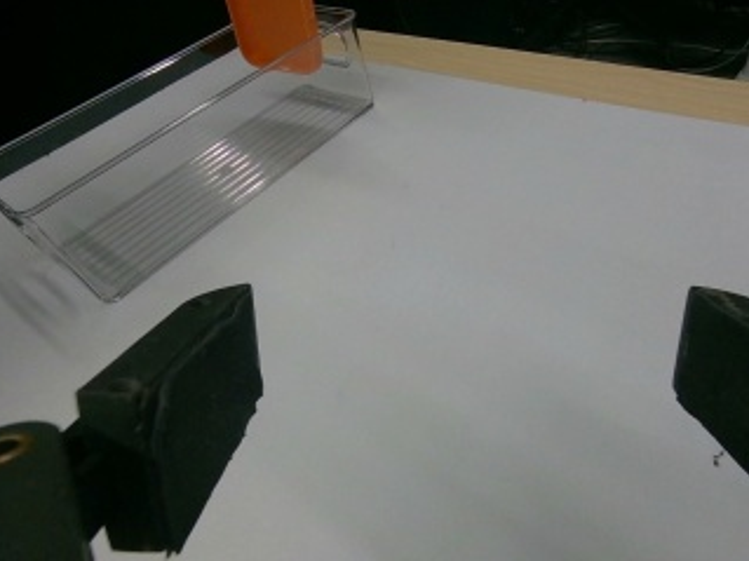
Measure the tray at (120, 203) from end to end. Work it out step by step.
Real size ≈ 25.3 cm
Endpoints: (29, 239), (363, 61)
Size in the image = √((363 − 29)² + (239 − 61)²) = 378 px
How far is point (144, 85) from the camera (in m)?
0.361
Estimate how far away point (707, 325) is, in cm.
8.5
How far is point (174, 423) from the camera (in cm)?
6.4
